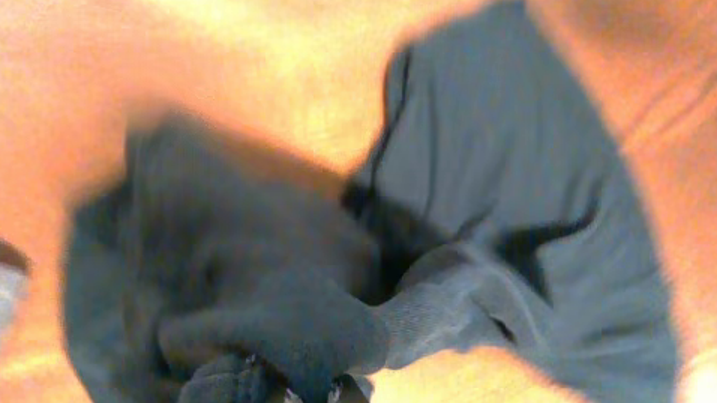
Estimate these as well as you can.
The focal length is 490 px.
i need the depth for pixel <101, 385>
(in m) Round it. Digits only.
0.26
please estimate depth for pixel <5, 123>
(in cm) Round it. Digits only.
30
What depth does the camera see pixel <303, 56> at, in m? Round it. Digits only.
0.38
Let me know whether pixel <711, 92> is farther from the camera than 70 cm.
Nope
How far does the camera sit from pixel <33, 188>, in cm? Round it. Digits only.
29
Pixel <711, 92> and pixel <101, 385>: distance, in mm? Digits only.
571
